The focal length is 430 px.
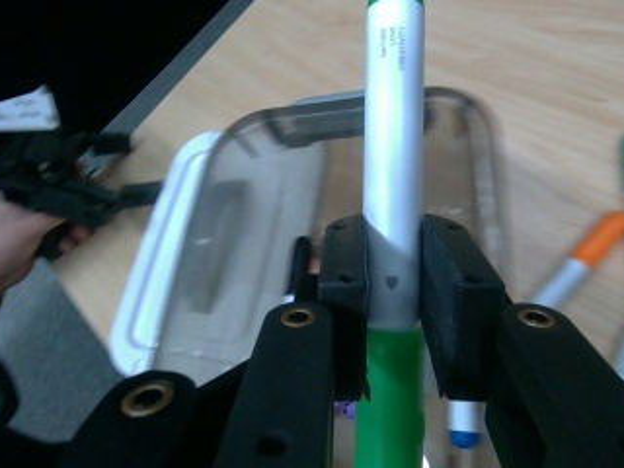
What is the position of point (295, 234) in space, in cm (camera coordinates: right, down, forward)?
(-1.3, 0.1, 36.3)

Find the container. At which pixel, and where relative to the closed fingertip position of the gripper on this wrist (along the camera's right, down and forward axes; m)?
(482, 147), offset (0.061, -0.047, 0.081)

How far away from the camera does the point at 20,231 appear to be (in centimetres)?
41.0

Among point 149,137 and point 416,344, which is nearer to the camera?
point 416,344

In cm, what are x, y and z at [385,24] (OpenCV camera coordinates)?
(1.7, -5.0, 9.9)

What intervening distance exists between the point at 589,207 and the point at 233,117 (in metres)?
0.35

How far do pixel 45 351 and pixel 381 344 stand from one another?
153.3 cm

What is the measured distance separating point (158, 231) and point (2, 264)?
142mm

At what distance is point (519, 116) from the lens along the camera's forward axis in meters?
0.33

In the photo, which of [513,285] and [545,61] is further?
[545,61]

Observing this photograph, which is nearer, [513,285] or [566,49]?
[513,285]

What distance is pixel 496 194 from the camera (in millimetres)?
181

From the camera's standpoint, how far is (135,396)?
0.202 ft

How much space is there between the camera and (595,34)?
33.1cm

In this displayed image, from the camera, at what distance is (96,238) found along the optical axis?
18.26 inches

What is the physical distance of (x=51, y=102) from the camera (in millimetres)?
388

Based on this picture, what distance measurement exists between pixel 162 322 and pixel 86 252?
0.28m

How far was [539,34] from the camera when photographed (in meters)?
0.35
